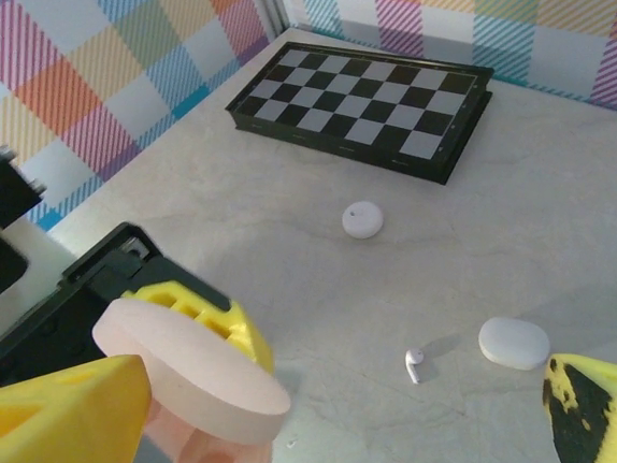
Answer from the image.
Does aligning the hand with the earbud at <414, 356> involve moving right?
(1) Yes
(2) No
(1) Yes
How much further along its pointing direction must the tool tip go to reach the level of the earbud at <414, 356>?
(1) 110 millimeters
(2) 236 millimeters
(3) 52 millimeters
(2) 236 millimeters
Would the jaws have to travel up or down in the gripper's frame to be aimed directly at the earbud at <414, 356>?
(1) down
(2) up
(1) down
